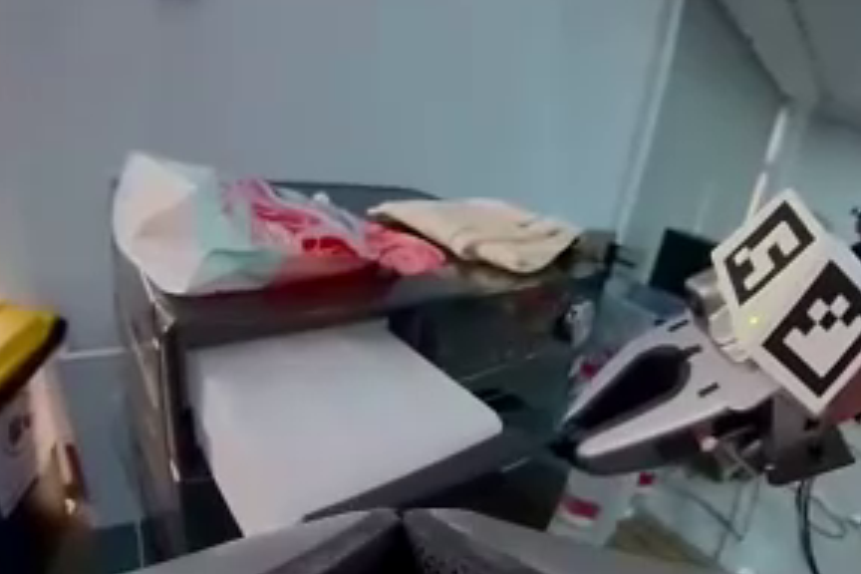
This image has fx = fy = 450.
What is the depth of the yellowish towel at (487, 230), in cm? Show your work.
Actual size: about 23.8 cm
Edges: (383, 203), (562, 251)
Size in pixels = sqrt((562 - 383)^2 + (251 - 203)^2) = 185 px
Depth = focal length * actual size / size in pixels = 450 * 23.8 / 185 = 57.9 cm
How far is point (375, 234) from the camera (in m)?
0.483
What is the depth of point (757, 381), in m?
0.188
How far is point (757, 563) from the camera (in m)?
1.362
